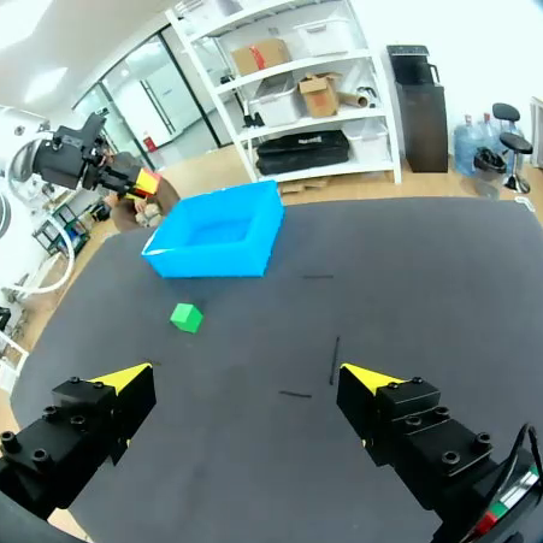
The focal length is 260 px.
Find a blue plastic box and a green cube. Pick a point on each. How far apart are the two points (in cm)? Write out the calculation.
Blue plastic box: pixel (218, 234), depth ≈ 50.6 cm
Green cube: pixel (187, 318), depth ≈ 35.0 cm
Gap across the image ≈ 14.9 cm
Depth gap = 50.6 − 35.0 = 15.6 cm
Distance = √(gap across the image² + depth gap²) = √(14.9² + 15.6²) = 21.6 cm
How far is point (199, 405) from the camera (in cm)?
28.3
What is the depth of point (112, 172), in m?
0.288
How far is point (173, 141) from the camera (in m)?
3.495
